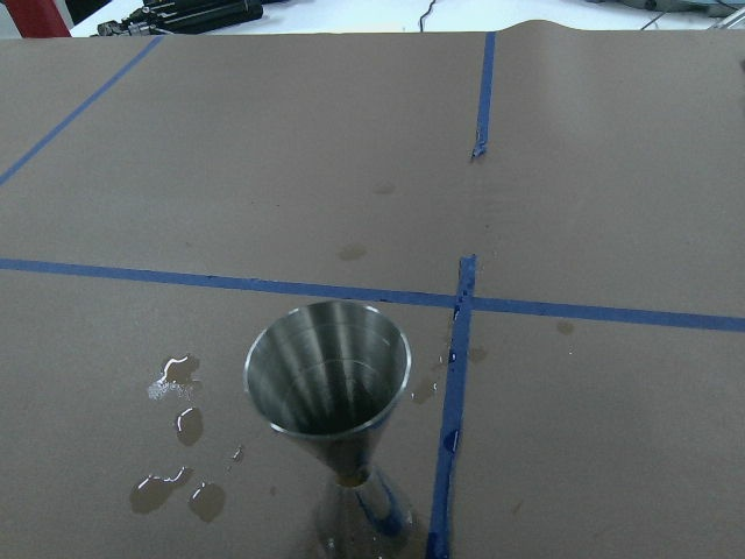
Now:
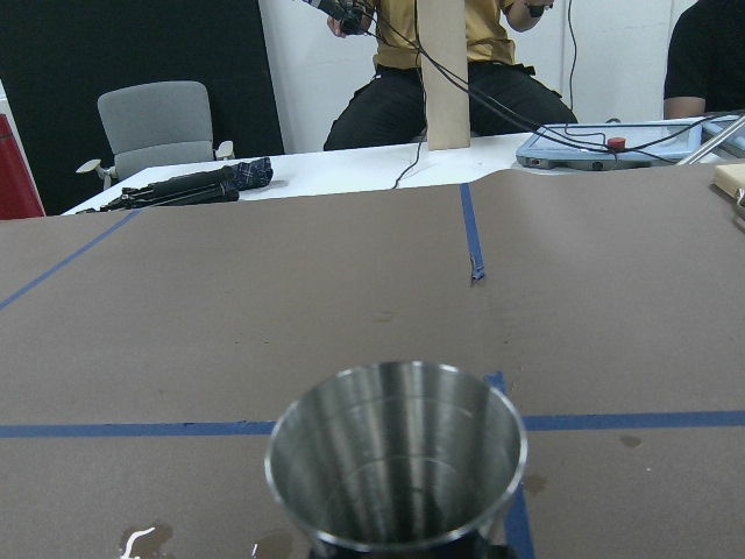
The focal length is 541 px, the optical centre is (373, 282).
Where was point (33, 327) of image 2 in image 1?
[73, 169]
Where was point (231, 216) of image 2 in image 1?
[252, 53]
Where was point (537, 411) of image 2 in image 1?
[496, 294]
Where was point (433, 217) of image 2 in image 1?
[451, 74]
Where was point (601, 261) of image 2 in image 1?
[600, 146]
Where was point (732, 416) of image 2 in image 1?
[657, 315]
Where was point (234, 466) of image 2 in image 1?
[247, 316]
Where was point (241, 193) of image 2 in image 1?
[265, 8]
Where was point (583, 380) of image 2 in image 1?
[544, 269]
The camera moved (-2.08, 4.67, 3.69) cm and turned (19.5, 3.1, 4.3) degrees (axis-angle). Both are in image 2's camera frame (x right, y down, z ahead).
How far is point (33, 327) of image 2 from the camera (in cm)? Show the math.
In image 1: (73, 169)
Lens distortion: small
Without the rotation = (73, 169) rotated by (-19.5, -3.1, -4.3) degrees = (34, 379)
Disparity in y = 379 − 327 = 52 px
Pixels from centre = 379 − 282 = 97 px
Depth = (focal length × move down − pixels from centre × move ahead) ÷ disparity = (541 × 4.67 − 97 × 3.69) ÷ 52 = (2526.47 − 357.93) ÷ 52 = 2168.54 ÷ 52 = 41.7 cm
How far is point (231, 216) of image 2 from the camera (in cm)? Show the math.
In image 1: (252, 53)
Lens distortion: small
Without the rotation = (252, 53) rotated by (-19.5, -3.1, -4.3) degrees = (222, 258)
Disparity in y = 258 − 216 = 42 px
Pixels from centre = 258 − 282 = -24 px
Depth = (focal length × move down − pixels from centre × move ahead) ÷ disparity = (541 × 4.67 − (-24) × 3.69) ÷ 42 = (2526.47 − (-88.56)) ÷ 42 = 2615.03 ÷ 42 = 62.3 cm
